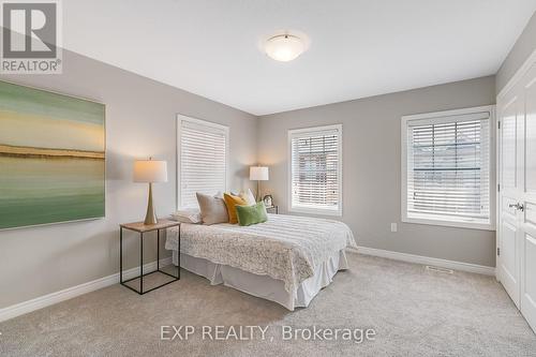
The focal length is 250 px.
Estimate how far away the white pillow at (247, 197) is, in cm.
380.5
